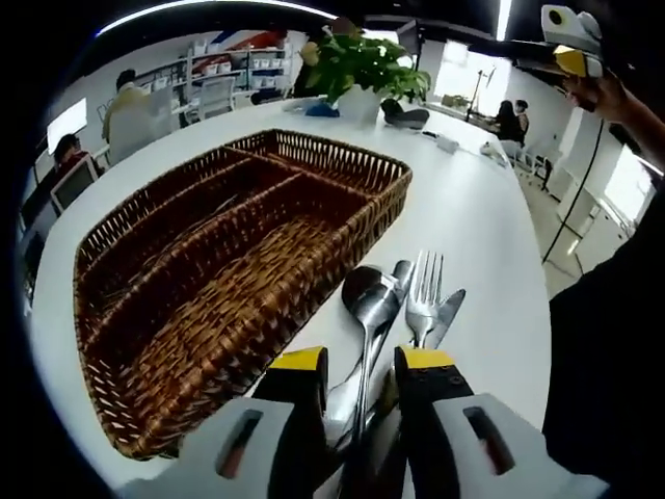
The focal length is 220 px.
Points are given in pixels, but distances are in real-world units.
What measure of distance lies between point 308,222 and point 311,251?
39mm

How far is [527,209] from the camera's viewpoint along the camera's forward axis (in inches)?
13.54

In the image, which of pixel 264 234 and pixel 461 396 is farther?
pixel 264 234

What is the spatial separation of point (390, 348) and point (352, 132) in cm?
51.1

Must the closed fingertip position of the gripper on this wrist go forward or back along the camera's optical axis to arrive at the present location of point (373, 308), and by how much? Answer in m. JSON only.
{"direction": "forward", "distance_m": 0.024}

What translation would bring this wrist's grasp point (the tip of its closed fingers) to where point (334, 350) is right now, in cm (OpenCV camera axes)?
(-1.0, 1.3, 0.9)

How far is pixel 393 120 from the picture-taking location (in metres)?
0.59

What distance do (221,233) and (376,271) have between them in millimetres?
125

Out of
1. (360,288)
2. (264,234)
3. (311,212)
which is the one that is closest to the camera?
(360,288)

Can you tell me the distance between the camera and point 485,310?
6.53 inches

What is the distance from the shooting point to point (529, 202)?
2.16 m

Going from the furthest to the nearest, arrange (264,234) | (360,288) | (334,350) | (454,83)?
(454,83)
(264,234)
(360,288)
(334,350)

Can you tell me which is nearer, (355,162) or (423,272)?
(423,272)

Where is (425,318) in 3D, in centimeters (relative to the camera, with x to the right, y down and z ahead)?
(5.6, 5.0, 15.6)

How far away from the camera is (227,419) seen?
0.152 feet

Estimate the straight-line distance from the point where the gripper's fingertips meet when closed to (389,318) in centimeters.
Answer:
3.8

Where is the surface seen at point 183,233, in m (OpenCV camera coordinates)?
(-0.181, -0.022, 0.180)

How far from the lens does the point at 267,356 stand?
4.49 inches

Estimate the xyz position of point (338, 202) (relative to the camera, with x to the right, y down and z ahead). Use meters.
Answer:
(-0.014, -0.048, 0.198)

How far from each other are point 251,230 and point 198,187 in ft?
0.29

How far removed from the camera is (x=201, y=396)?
68mm

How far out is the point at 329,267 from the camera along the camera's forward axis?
14.3 centimetres

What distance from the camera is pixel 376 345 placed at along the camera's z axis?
13.8 cm

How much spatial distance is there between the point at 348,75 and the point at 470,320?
64.7cm

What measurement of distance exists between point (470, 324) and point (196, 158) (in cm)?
36.8

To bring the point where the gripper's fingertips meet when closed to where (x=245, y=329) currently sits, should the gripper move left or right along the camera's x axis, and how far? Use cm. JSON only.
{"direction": "left", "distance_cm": 4.7}

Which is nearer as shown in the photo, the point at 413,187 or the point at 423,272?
the point at 423,272
